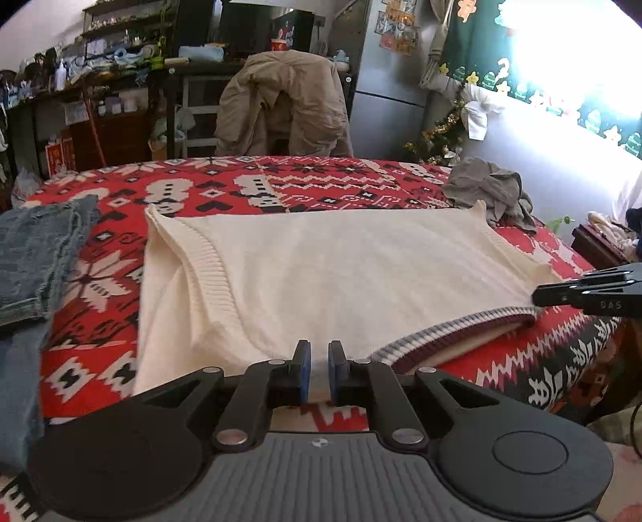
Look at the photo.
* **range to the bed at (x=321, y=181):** 0.46 meters
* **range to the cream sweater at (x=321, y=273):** 0.24 meters
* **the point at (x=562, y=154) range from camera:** 0.87 meters
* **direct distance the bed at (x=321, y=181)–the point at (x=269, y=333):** 0.34 meters
